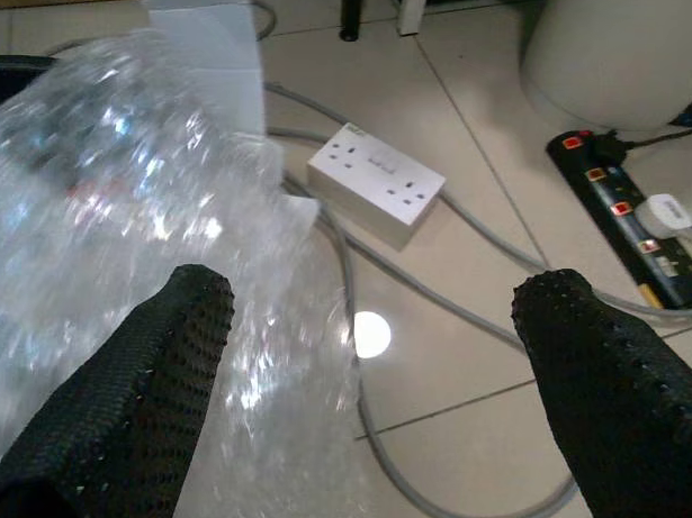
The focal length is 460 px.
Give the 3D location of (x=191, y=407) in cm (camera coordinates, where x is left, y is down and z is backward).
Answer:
(2.6, 2.5, -7.6)

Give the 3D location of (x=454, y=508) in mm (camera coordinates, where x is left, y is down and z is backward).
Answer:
(-93, 215, -393)

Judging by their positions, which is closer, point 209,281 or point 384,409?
point 209,281

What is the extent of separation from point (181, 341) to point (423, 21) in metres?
0.754

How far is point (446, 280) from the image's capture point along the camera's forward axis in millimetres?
494

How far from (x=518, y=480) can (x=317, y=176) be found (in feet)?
1.196

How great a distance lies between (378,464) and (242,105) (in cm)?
33.6

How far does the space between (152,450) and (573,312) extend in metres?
0.073

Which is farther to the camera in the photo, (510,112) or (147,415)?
(510,112)

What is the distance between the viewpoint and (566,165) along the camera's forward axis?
567 millimetres

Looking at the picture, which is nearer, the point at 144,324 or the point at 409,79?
the point at 144,324

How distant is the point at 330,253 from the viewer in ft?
1.656

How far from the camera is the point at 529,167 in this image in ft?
1.893

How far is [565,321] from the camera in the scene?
84 mm

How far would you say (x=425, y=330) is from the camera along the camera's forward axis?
46.6 centimetres

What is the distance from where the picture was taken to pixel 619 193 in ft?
1.755

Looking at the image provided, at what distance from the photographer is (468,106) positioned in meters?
0.624
